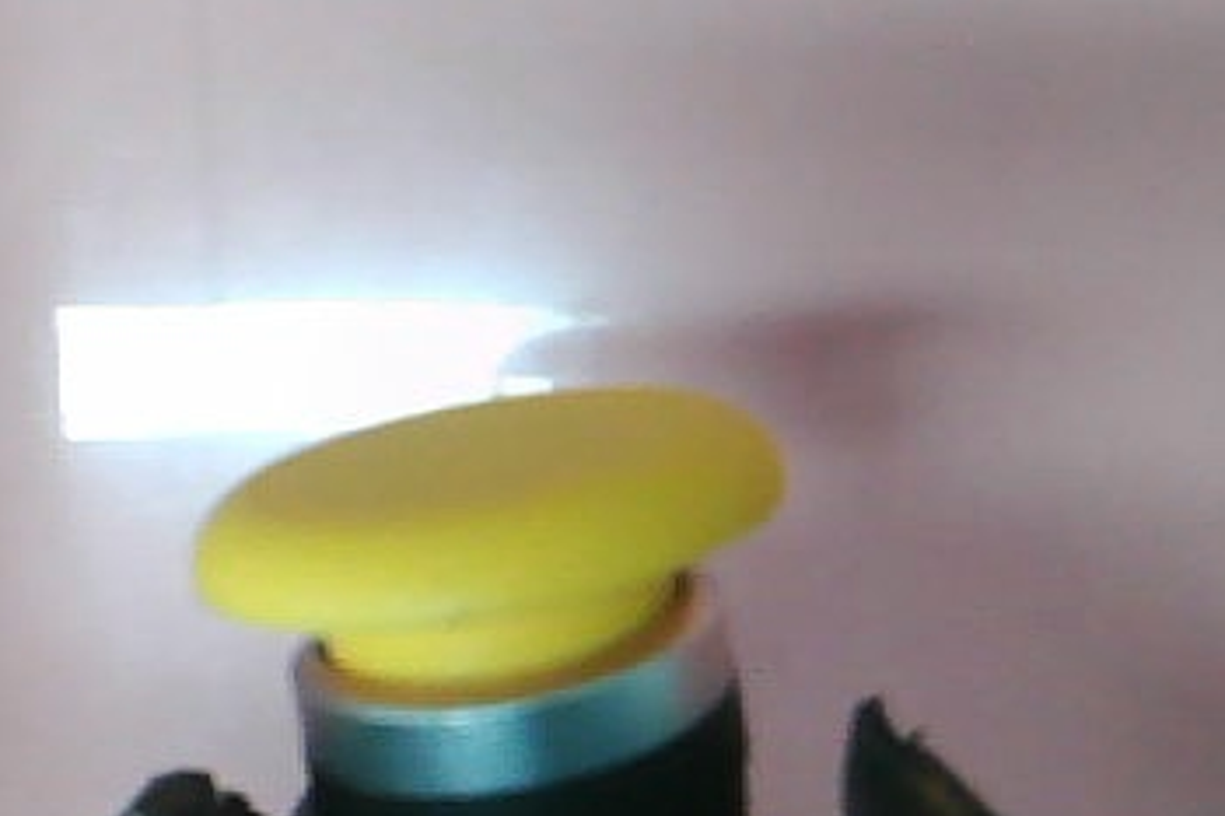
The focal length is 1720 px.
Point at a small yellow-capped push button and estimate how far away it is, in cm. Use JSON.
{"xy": [467, 551], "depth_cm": 10.0}
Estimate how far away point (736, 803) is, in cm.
10.9
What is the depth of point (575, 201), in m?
0.203
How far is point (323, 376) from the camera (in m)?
0.208
